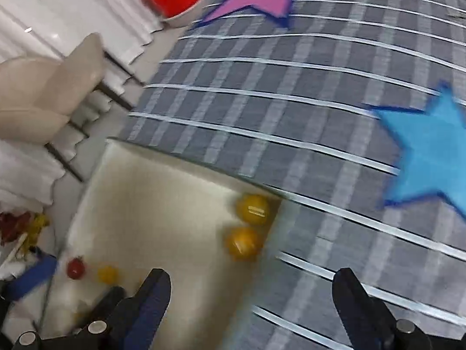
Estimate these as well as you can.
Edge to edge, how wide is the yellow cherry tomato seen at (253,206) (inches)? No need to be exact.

1 inch.

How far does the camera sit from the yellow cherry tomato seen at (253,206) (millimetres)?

186 millimetres.

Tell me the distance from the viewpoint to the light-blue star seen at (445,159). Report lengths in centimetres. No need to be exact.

16 centimetres.

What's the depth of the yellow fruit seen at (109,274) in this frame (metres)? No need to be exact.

0.22 metres.

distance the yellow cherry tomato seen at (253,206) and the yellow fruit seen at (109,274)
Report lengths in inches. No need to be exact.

6 inches.

